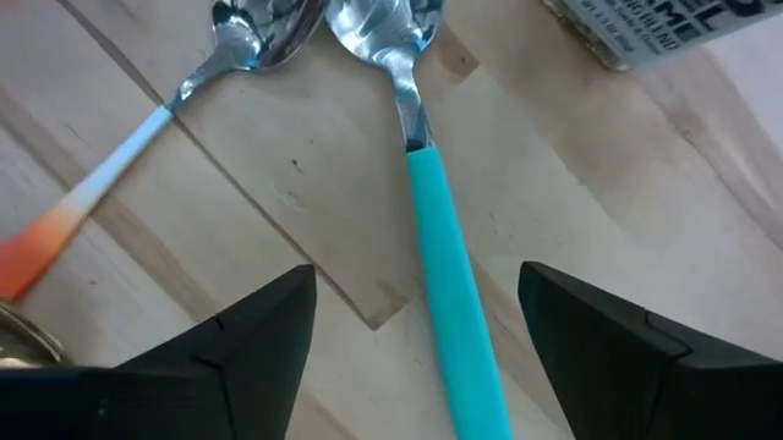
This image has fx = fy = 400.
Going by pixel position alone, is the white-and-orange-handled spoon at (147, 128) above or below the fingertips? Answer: above
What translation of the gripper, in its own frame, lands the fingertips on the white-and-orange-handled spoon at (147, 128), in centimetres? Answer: left by 9.0 cm, up by 3.8 cm, forward by 3.6 cm
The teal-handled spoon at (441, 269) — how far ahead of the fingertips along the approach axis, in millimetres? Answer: 18 mm
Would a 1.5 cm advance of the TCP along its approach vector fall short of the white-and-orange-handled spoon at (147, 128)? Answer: yes
